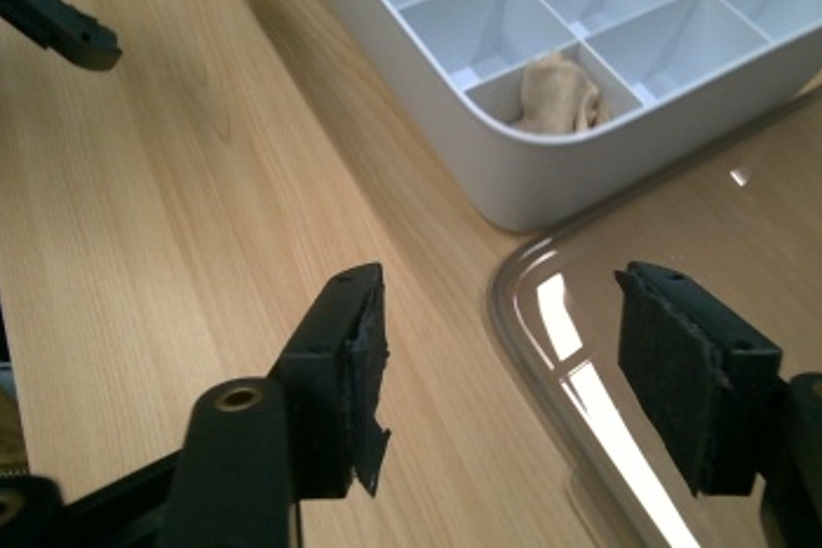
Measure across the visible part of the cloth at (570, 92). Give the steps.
Physical span ≈ 3.7 cm
Edge pixels: (522, 92), (600, 92)
Span in the image = 600 − 522 = 78 px
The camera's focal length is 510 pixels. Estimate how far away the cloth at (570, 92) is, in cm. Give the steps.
Distance = focal length × physical span / span in the image = 510 × 3.7 / 78 = 24.2 cm
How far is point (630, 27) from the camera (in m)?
0.252
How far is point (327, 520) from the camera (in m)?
0.201
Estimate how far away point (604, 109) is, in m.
0.240
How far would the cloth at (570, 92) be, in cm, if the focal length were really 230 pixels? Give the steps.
Distance = focal length × physical span / span in the image = 230 × 3.7 / 78 = 10.9 cm
